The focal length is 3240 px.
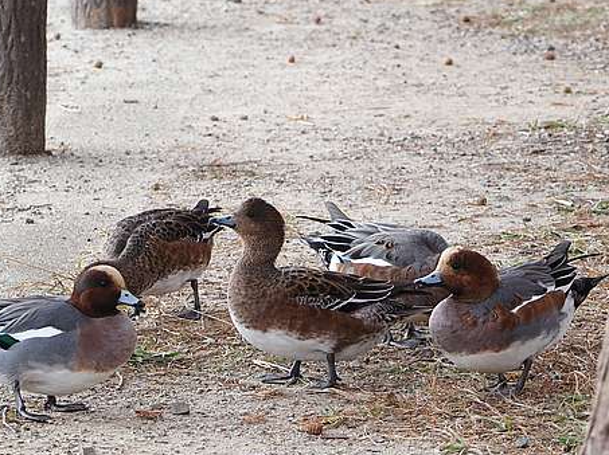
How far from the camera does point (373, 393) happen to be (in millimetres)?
10367

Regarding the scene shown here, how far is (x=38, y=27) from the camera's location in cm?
1532

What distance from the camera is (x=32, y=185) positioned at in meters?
14.7

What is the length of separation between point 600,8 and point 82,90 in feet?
14.5

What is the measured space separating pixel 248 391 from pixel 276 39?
9.61 m

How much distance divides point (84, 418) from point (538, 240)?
11.6 feet

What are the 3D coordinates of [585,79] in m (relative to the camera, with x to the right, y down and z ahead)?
(1.57, -0.83, 18.14)

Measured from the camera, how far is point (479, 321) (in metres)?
9.95

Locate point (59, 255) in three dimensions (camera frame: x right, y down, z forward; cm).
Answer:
(-98, 11, 1291)

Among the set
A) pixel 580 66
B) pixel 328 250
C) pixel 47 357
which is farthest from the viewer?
pixel 580 66

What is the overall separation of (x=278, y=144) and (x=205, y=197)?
6.00ft

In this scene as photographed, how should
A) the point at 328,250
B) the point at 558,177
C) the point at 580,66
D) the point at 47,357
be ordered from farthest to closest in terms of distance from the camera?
the point at 580,66
the point at 558,177
the point at 328,250
the point at 47,357

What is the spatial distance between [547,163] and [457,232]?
81.5 inches

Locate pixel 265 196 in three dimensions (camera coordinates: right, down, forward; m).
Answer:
(-0.17, -0.14, 14.39)

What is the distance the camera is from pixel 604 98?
17406mm

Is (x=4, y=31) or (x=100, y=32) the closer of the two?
(x=4, y=31)

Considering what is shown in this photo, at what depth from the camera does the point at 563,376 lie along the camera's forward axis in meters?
10.7

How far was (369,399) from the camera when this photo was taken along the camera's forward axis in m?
10.3

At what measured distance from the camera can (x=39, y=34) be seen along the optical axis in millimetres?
15351

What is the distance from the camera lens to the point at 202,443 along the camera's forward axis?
378 inches

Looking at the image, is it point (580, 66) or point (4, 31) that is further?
point (580, 66)

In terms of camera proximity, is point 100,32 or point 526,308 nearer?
point 526,308

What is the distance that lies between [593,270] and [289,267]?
225 cm
